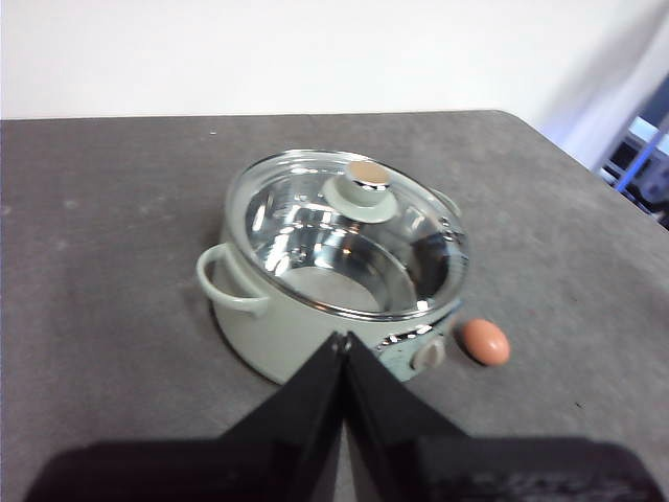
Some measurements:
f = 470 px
the surface at 37,155 distance from viewpoint: 61.5 cm
the surface at 397,456 observed depth: 6.6 cm
estimated depth of the surface at 195,168: 67.7 cm
farther item, the surface at 481,462 vs the surface at 93,83: The surface at 93,83
depth at the surface at 442,140: 94.0 cm
the surface at 156,351 depth from viewpoint: 45.2 cm
range the surface at 397,456 to the surface at 195,168: 66.5 cm
